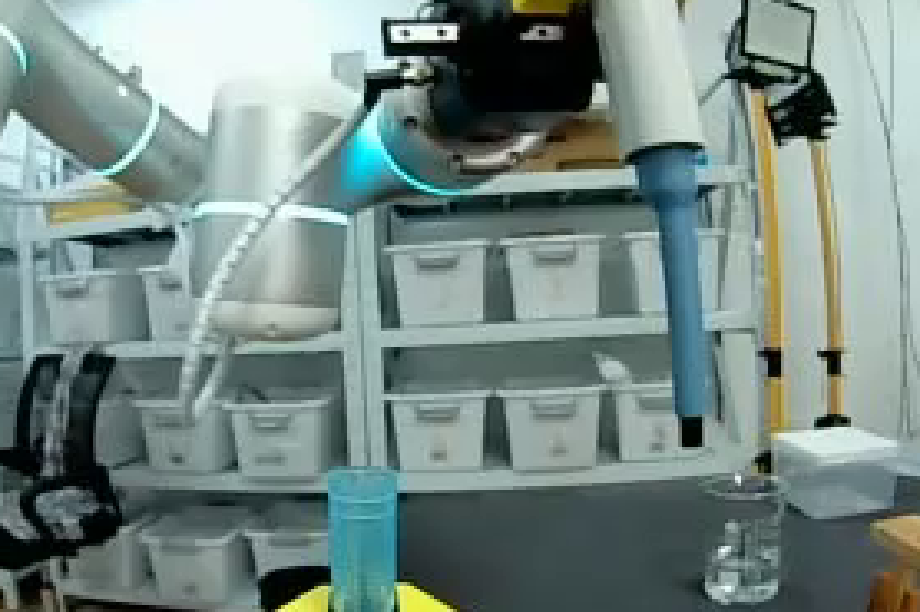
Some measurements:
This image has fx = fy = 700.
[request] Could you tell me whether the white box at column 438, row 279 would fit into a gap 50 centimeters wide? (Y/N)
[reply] Y
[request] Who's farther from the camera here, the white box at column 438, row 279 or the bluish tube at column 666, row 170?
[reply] the white box
